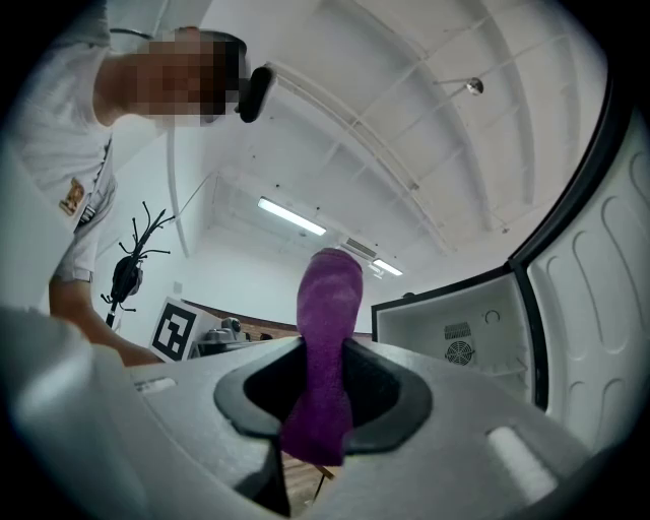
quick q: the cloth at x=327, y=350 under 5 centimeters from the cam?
no
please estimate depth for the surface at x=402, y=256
403.1 centimeters
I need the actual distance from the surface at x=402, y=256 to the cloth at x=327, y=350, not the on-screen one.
449.8 centimeters
